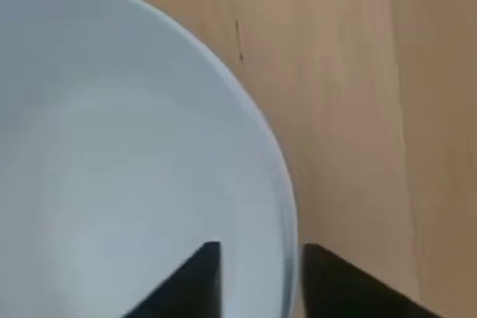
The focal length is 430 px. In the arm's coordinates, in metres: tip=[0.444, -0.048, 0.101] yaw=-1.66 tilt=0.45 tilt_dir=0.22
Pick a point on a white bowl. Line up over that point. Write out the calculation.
White bowl: at (56, 151)
Where the gripper would land: (265, 264)
Offset right in the image ≈ -0.085 m
Offset up in the image ≈ 0.043 m
Image right, in the arm's axes = (cos(yaw), sin(yaw)) = (cos(-1.66), sin(-1.66)) = (-0.089, -0.996)
Image up, in the arm's axes = (-sin(yaw), cos(yaw)) = (0.996, -0.089)
Move = offset right * image right + offset up * image up = -0.085 * (-0.089, -0.996) + 0.043 * (0.996, -0.089) = (0.050, 0.081) m
Goal = tip + move = (0.444, -0.048) + (0.050, 0.081) = (0.494, 0.033) m
Length of the move = sqrt(0.050^2 + 0.081^2) = 0.095 m
Lined up before moving (within 0.02 m)? 0.095 >= 0.02, so no
